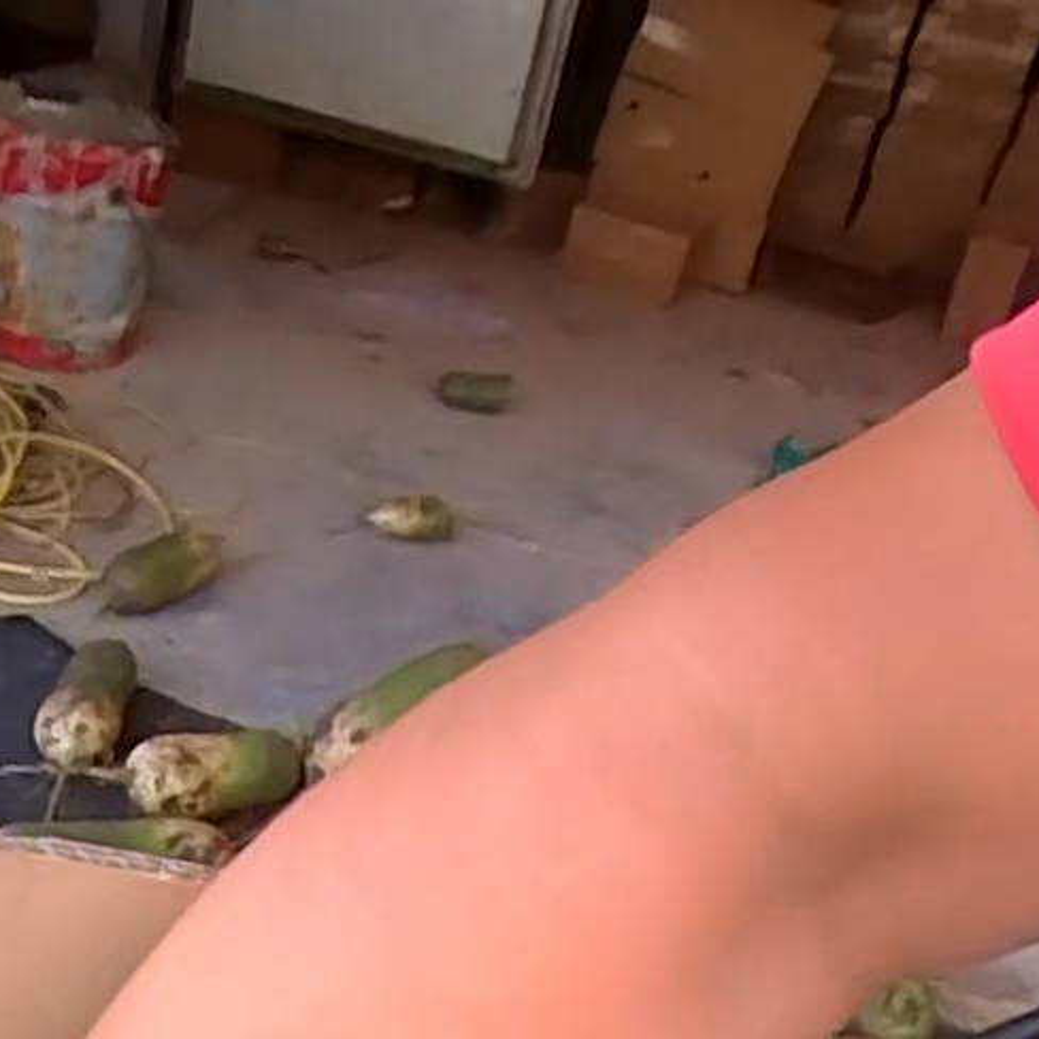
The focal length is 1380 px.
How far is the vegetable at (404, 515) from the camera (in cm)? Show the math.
Edges: (362, 517), (457, 517)
True size ≈ 10.0 cm
Size in pixels = 457 - 362 = 95 px
Depth = focal length · true size / size in pixels = 1380 · 10.0 / 95 = 145.3 cm
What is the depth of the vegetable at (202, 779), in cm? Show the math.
Edges: (125, 779), (302, 769)
True size ≈ 13.5 cm
Size in pixels = √((302 - 125)² + (779 - 769)²) = 177 px
Depth = focal length · true size / size in pixels = 1380 · 13.5 / 177 = 105.3 cm
